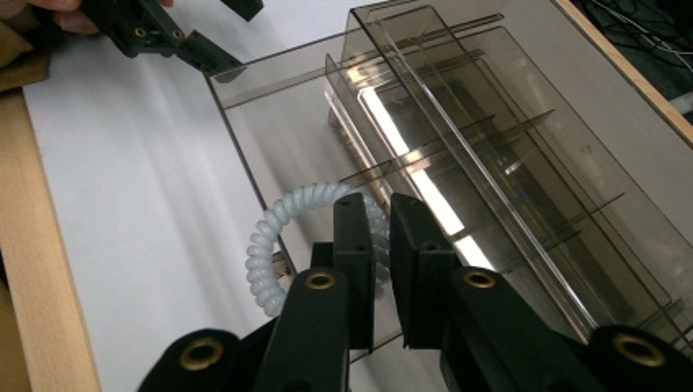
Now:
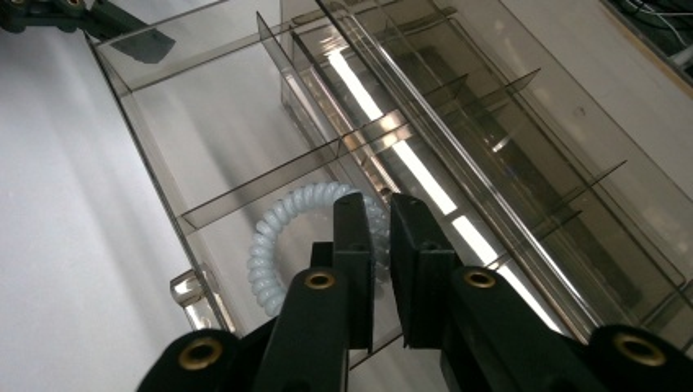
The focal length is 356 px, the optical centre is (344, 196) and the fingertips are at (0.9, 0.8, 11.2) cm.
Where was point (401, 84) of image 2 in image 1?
[439, 115]
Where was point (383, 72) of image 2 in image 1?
[423, 101]
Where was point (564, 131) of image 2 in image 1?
[572, 163]
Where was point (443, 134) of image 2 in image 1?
[471, 158]
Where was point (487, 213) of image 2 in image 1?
[506, 226]
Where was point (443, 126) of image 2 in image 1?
[472, 151]
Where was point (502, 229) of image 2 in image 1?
[518, 240]
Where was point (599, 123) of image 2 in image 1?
[602, 160]
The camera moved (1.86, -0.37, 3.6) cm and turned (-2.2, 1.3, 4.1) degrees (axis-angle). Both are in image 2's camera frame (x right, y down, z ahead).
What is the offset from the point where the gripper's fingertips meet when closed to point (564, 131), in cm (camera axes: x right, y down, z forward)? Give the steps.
In image 1: (572, 163)
Lens distortion: small
Without the rotation = (572, 163) rotated by (2.2, -1.3, -4.1) degrees = (559, 134)
Shift in x = 559 - 564 = -5 px, too small to triangulate
Estimated depth ~ 21.3 cm
Right of the camera ~ 13.3 cm
Down from the camera ~ -4.0 cm
Offset = (right, down, depth) - fingertips = (13.3, -4.0, 21.3) - (0.9, 0.8, 11.2) = (12.4, -4.8, 10.1) cm
Between the fingers? no
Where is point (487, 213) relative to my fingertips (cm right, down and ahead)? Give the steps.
In image 1: (506, 226)
Lens distortion: small
Without the rotation = (506, 226) rotated by (2.2, -1.3, -4.1) degrees = (497, 201)
Shift in y = 201 - 213 = -12 px
Pixels from centre = 201 - 196 = 5 px
Depth = (focal length * move down - pixels from centre * move ahead) / shift = (356 * (-0.37) - 5 * 3.6) / (-12) = (-131.72 - 18) / (-12) = -149.72 / (-12) = 12.5 cm
Right of the camera = (x - centre x) * depth / focal length = (487 - 344) * 12.5 / 356 = 5.0 cm
Down from the camera = (y - centre y) * depth / focal length = (213 - 196) * 12.5 / 356 = 0.6 cm
Offset = (right, down, depth) - fingertips = (5.0, 0.6, 12.5) - (0.9, 0.8, 11.2) = (4.1, -0.2, 1.3) cm
Between the fingers? maybe
